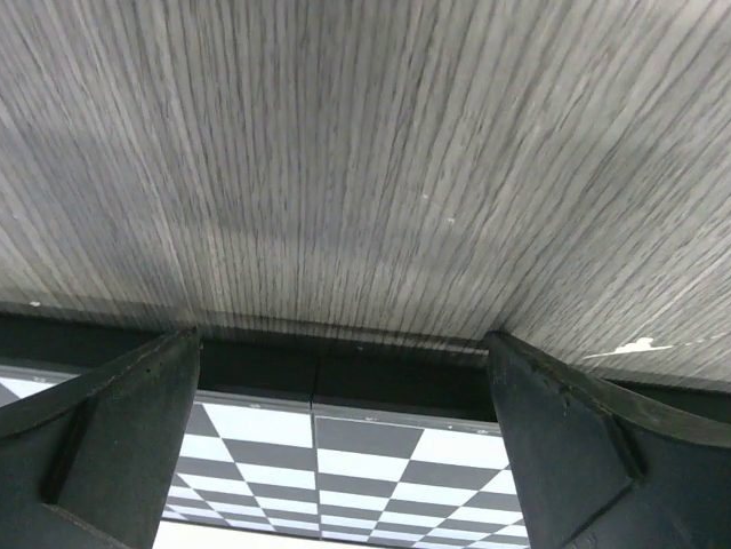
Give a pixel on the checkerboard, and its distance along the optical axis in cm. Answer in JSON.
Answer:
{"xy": [346, 456], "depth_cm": 19.1}

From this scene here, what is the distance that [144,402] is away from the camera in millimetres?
108

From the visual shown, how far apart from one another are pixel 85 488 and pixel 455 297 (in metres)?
0.094

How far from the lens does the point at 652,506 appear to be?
71mm

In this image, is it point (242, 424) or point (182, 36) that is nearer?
point (182, 36)

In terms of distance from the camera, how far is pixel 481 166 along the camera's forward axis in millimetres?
96

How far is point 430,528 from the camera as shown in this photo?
321 mm

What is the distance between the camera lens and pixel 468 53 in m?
0.078

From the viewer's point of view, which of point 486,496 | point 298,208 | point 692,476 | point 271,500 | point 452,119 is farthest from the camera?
point 271,500

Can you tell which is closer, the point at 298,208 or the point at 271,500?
the point at 298,208

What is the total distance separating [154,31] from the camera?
79mm

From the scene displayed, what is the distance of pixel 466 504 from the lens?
0.793 feet

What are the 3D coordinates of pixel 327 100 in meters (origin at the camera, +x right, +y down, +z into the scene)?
(-0.007, -0.031, 0.087)

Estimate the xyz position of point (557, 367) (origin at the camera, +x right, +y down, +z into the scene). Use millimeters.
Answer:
(42, 20, 109)

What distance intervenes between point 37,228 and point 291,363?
0.267 ft

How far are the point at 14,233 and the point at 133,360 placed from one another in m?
0.055

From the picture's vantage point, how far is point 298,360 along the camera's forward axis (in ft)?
0.525

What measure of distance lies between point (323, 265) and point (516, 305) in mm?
54
